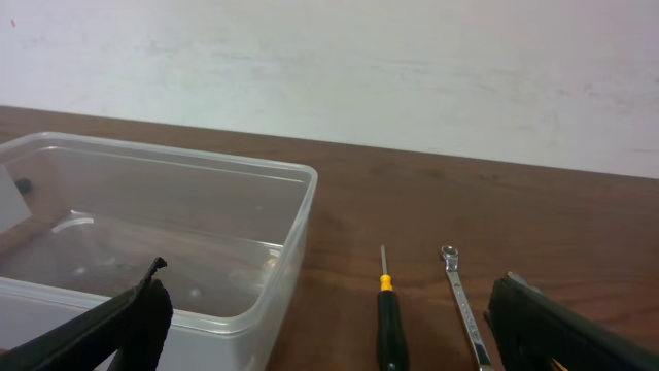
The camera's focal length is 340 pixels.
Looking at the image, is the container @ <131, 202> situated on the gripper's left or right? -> Pretty sure it's left.
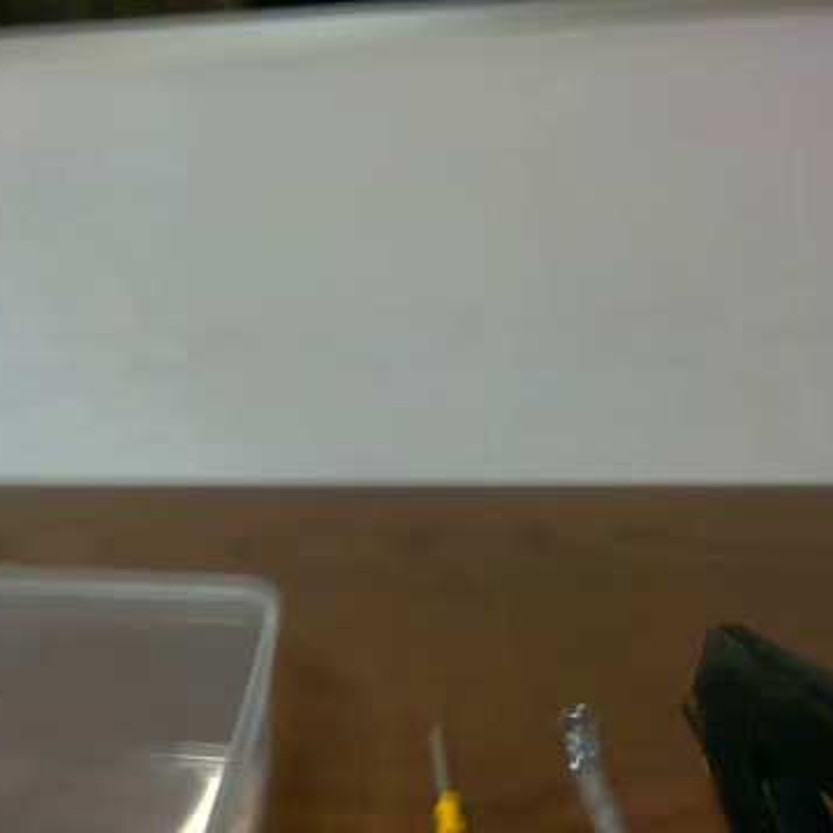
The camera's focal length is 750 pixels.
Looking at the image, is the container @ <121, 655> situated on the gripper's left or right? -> Pretty sure it's left.
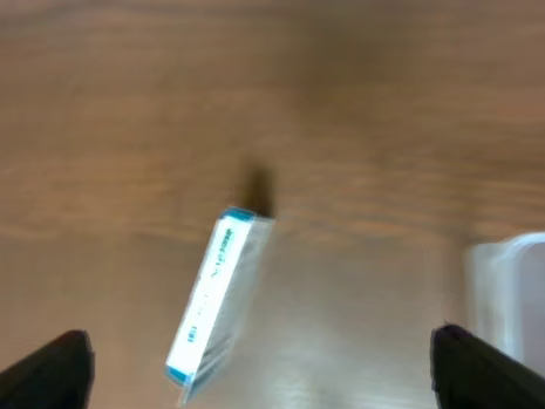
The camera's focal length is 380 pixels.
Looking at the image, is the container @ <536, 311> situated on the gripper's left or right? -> Pretty sure it's right.
